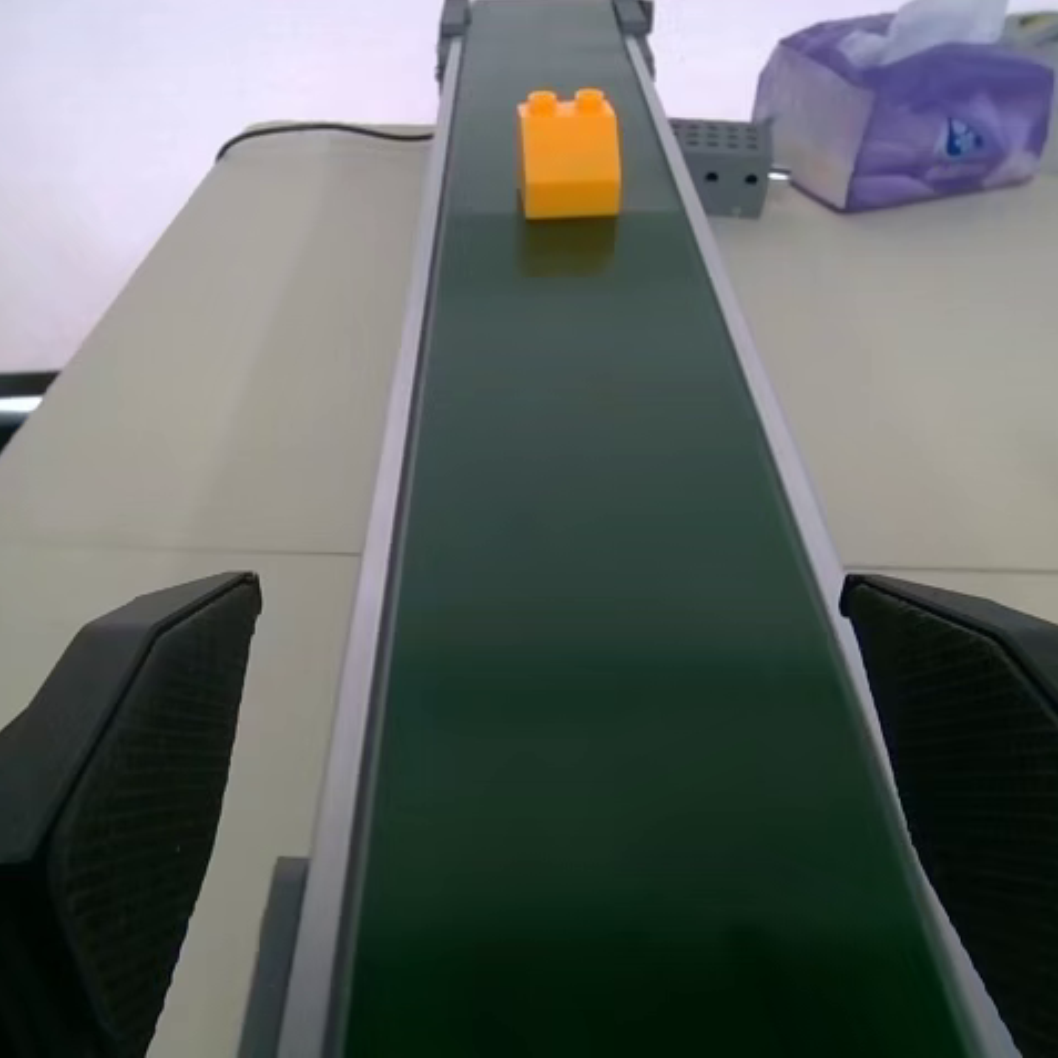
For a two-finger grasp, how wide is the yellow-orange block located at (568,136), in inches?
1.2 inches
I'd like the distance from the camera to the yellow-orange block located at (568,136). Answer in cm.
27.4 centimeters
